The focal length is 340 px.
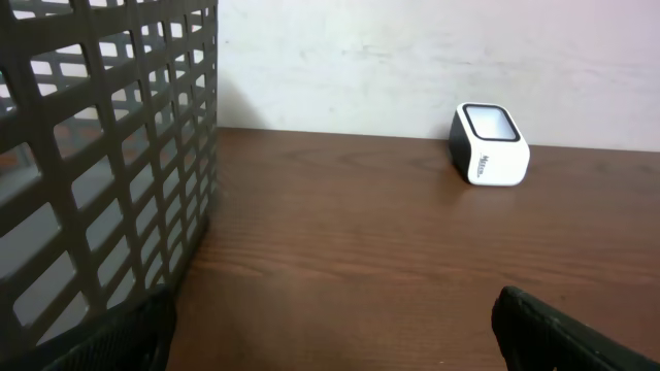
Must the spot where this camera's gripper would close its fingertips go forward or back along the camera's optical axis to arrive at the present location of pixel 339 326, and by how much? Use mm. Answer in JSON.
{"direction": "forward", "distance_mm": 181}

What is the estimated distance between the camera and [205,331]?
0.262 metres

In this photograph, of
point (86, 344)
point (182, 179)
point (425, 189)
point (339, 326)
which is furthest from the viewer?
point (425, 189)

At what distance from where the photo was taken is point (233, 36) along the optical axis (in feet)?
1.692

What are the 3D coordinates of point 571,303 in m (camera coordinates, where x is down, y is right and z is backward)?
(0.111, 0.224, -0.315)

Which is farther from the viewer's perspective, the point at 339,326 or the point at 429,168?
the point at 429,168

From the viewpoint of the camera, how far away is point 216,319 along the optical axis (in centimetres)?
27.2

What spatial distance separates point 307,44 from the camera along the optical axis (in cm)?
52.9

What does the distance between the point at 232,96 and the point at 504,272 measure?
482 mm

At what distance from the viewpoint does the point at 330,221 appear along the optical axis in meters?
0.394

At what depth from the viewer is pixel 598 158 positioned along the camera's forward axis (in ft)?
2.026

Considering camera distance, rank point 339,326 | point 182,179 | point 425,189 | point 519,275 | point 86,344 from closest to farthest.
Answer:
point 86,344 < point 182,179 < point 339,326 < point 519,275 < point 425,189

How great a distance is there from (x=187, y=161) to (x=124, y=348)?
201mm

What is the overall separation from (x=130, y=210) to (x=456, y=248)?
31.6 centimetres

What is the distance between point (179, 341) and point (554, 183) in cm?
54.3

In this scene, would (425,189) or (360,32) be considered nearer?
(425,189)

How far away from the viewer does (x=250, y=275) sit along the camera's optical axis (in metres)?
0.314

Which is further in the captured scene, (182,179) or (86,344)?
(182,179)

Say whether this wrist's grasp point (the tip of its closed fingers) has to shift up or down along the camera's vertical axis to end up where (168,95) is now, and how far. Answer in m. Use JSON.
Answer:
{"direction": "up", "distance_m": 0.091}

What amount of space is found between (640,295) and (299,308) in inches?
13.36

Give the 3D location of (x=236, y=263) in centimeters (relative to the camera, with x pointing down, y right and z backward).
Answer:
(7.4, -9.7, -32.6)

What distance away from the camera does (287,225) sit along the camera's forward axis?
15.04 inches

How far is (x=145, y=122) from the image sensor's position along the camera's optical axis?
0.181 metres

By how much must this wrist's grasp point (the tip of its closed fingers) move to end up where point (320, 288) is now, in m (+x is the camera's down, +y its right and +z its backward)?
(0.059, -0.014, -0.213)

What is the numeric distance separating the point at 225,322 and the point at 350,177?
269mm

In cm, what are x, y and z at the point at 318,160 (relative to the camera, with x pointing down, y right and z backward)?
(-4.2, -2.8, -52.1)

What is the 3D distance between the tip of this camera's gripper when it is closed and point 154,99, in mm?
162
